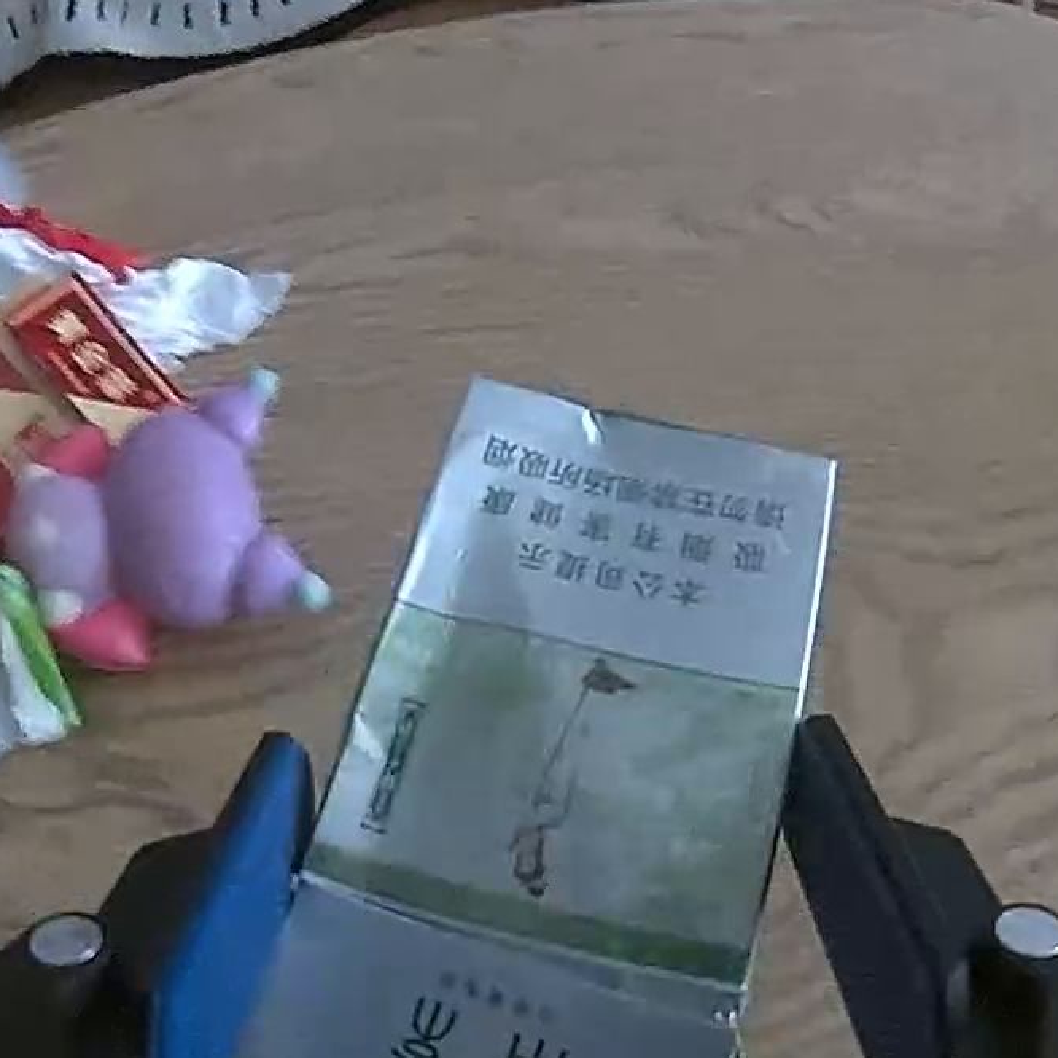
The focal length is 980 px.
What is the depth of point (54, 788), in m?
0.203
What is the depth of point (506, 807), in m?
0.111
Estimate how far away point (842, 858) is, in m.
0.094
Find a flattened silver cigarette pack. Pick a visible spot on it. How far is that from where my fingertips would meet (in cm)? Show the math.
Where the fingertips would meet: pixel (557, 777), depth ≈ 12.9 cm
Flattened silver cigarette pack: pixel (578, 739), depth ≈ 11.5 cm
Ahead = object depth − fingertip depth = 11.5 − 12.9 = -1.4 cm
Right of the fingertips ≈ 0.2 cm
Down from the fingertips ≈ -0.9 cm
Total distance = √(ahead² + right² + down²) = √((-1.4)² + 0.2² + (-0.9)²) = 1.7 cm
